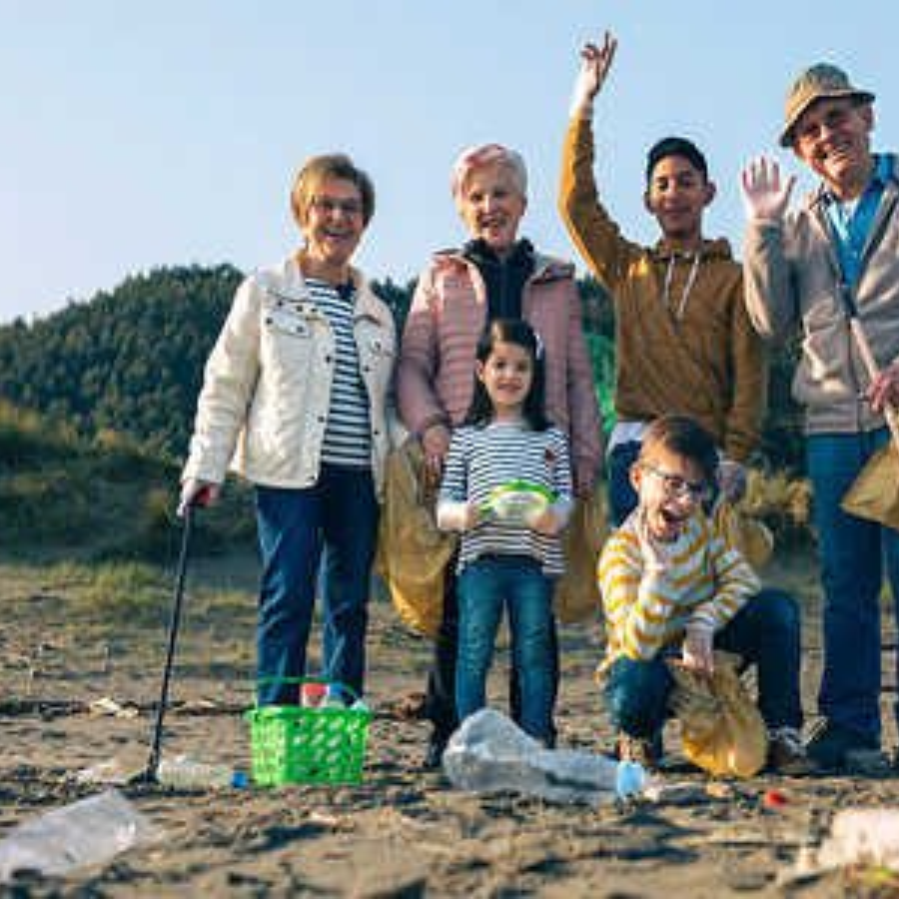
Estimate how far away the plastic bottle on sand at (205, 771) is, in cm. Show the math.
Edge pixels: (155, 774), (246, 774)
Real span: about 30.0 cm
Apparent span = 246 - 155 = 91 px
Focal length: about 1230 px
Depth = focal length * real span / apparent span = 1230 * 30.0 / 91 = 405.5 cm
